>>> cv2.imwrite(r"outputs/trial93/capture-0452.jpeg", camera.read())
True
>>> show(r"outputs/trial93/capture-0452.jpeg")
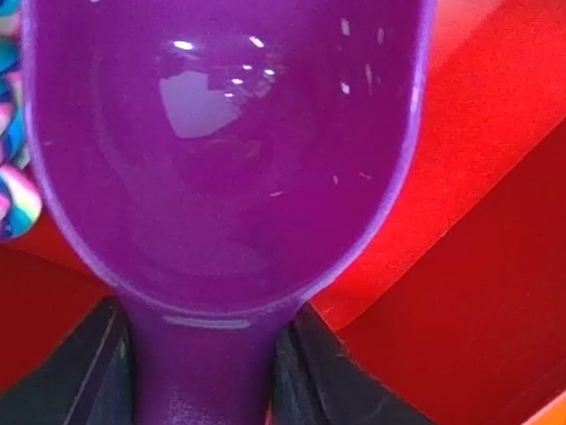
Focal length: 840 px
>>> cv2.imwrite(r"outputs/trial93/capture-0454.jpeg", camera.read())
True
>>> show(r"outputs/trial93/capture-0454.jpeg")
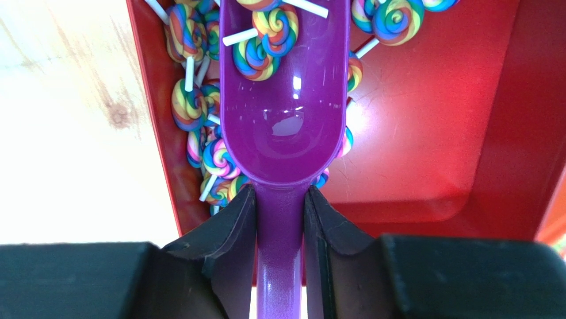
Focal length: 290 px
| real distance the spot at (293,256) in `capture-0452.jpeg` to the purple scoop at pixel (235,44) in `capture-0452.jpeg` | 3.1 cm |
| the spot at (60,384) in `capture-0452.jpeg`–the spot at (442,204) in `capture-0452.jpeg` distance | 18.6 cm |
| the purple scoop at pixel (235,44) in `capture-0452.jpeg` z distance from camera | 12.0 cm |
